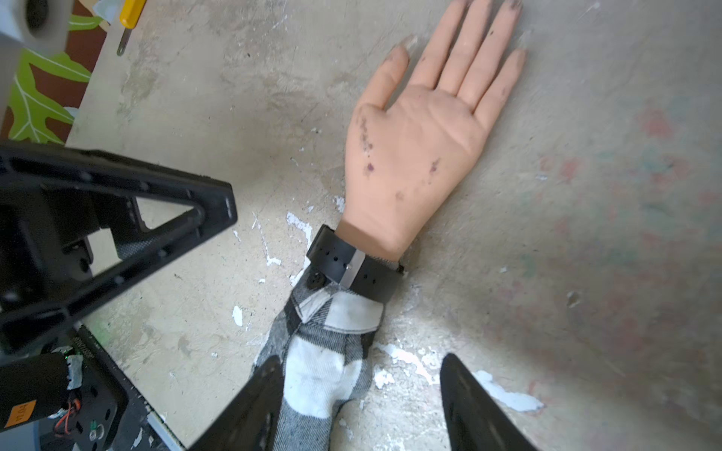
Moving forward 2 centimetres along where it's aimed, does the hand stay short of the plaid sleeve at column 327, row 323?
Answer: yes
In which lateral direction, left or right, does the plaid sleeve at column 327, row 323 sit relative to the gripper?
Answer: It's left for the plaid sleeve at column 327, row 323.
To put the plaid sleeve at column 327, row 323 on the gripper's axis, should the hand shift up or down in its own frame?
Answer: Go down.
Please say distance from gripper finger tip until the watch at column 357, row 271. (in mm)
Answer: 52 millimetres in a straight line.
